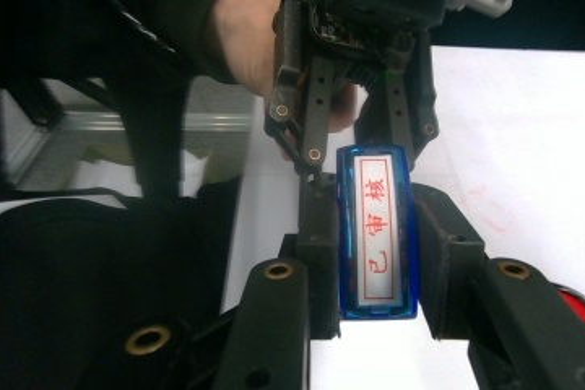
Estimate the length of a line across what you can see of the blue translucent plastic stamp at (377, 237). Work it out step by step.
True size ≈ 4.5 cm
Endpoints: (375, 145), (379, 317)
Apparent size = sqrt((379 - 375)^2 + (317 - 145)^2) = 172 px
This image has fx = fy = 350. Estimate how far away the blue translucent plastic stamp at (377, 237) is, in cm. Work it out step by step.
Distance from the camera = focal length * true size / apparent size = 350 * 4.5 / 172 = 9.2 cm
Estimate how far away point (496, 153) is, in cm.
36.5
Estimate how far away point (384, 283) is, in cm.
8.6
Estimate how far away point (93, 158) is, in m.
1.171
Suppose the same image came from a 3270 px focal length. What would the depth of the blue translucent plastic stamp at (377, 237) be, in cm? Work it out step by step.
Distance from the camera = focal length * true size / apparent size = 3270 * 4.5 / 172 = 85.6 cm
